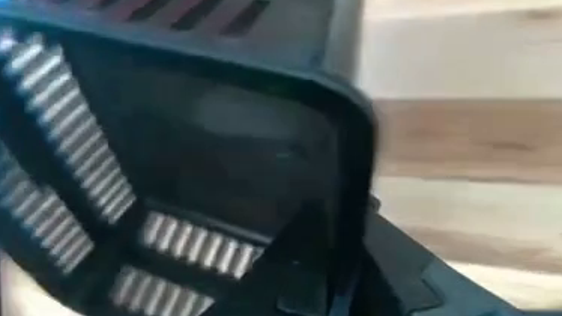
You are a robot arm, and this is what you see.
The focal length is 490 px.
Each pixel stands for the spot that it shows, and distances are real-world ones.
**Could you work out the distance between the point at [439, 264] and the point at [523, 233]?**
~7.7 inches

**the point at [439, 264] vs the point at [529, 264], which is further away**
the point at [529, 264]

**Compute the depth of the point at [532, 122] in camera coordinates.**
~9.4 inches

